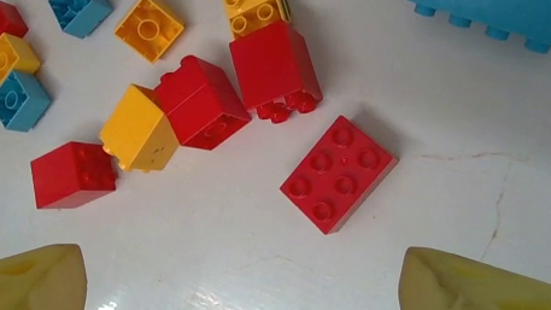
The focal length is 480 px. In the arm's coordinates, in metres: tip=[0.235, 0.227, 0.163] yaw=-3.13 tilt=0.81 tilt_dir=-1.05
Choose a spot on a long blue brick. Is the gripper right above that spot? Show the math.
Long blue brick: at (496, 0)
Going straight down, the gripper lands at: (386, 232)
Offset right in the image ≈ 0.055 m
Offset up in the image ≈ 0.093 m
Image right, in the arm's axes = (cos(yaw), sin(yaw)) = (cos(-3.13), sin(-3.13)) = (-1.000, -0.012)
Image up, in the arm's axes = (-sin(yaw), cos(yaw)) = (0.012, -1.000)
Move = offset right × image right + offset up × image up = 0.055 × (-1.000, -0.012) + 0.093 × (0.012, -1.000) = (-0.054, -0.094) m
Goal = tip + move = (0.235, 0.227) + (-0.054, -0.094) = (0.181, 0.133) m
Length of the move = √((-0.054)² + (-0.094)²) = 0.108 m
Lined up (within 0.02 m)? 0.108 ≥ 0.02, so no
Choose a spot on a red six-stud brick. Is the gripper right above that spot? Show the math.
Red six-stud brick: at (338, 173)
Going straight down, the gripper lands at: (386, 232)
Offset right in the image ≈ -0.017 m
Offset up in the image ≈ 0.027 m
Image right, in the arm's axes = (cos(yaw), sin(yaw)) = (cos(-3.13), sin(-3.13)) = (-1.000, -0.012)
Image up, in the arm's axes = (-sin(yaw), cos(yaw)) = (0.012, -1.000)
Move = offset right × image right + offset up × image up = -0.017 × (-1.000, -0.012) + 0.027 × (0.012, -1.000) = (0.017, -0.027) m
Goal = tip + move = (0.235, 0.227) + (0.017, -0.027) = (0.252, 0.200) m
Length of the move = √(0.017² + (-0.027)²) = 0.032 m
Lined up (within 0.02 m)? 0.032 ≥ 0.02, so no
